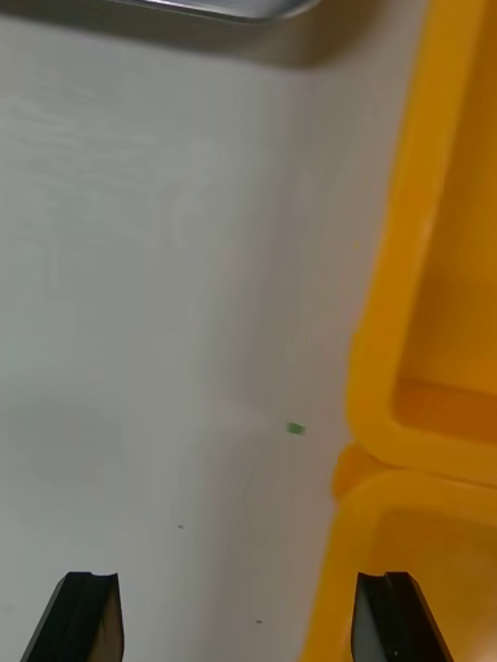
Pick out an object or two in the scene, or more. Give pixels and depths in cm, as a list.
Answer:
- metal tray (218, 0): 22.1 cm

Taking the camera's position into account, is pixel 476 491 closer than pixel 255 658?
Yes

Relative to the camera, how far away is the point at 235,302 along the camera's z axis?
25.2 centimetres

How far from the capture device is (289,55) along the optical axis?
23.5 centimetres

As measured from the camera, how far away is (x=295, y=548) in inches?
10.61

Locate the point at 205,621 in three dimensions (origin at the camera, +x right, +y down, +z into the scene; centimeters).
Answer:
(-2.3, 15.6, 28.0)

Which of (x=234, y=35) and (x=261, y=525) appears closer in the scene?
(x=234, y=35)

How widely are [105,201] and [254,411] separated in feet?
0.410

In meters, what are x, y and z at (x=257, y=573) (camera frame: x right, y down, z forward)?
(0.004, 0.127, 0.273)

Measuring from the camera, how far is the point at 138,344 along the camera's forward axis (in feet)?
0.842

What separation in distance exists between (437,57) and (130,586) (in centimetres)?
28.0

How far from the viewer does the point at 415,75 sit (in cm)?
17.1

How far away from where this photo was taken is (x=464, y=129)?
22.9 centimetres

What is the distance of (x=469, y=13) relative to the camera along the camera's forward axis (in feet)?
0.539

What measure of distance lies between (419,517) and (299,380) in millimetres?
90

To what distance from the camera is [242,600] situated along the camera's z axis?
0.906 feet

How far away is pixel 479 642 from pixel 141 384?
0.703ft

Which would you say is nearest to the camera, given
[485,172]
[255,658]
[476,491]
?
[476,491]
